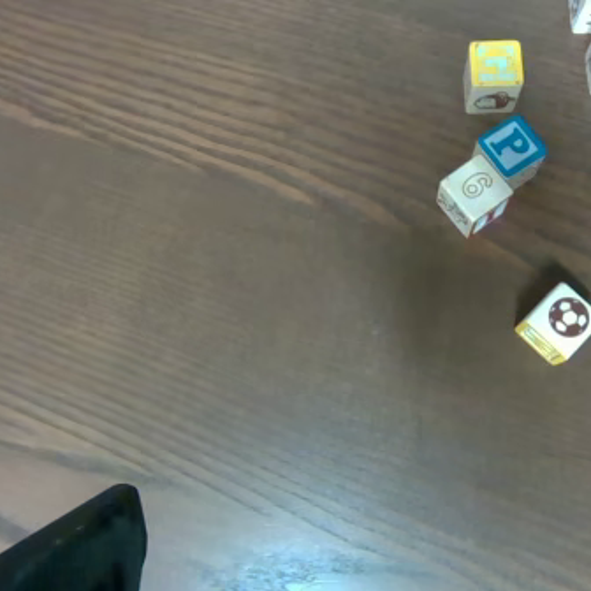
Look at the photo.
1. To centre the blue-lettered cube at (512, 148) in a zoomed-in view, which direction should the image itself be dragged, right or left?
left
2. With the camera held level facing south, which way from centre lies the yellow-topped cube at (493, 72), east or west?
west
